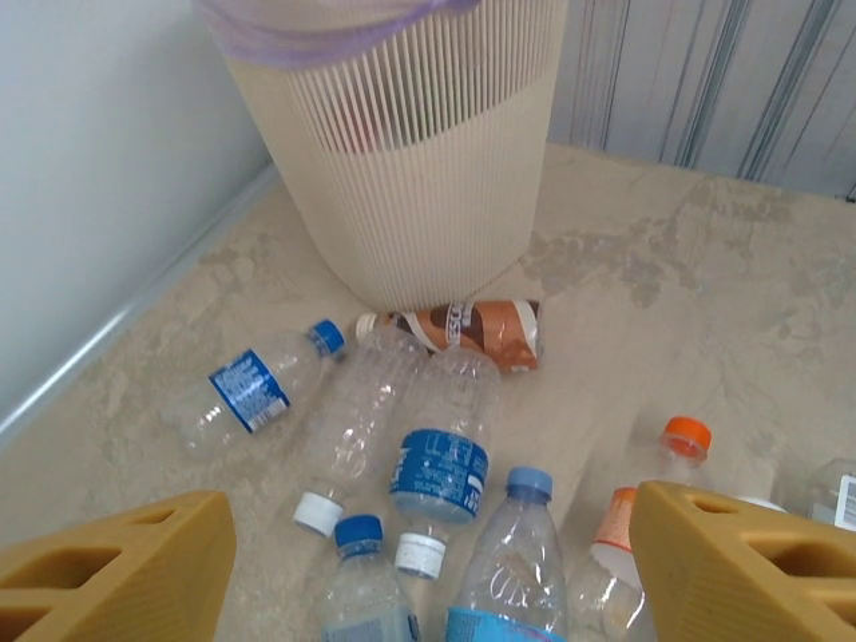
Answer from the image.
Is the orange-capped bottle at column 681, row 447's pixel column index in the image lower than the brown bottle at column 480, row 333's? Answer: No.
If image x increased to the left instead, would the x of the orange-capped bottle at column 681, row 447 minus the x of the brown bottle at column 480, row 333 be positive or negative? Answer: Negative.
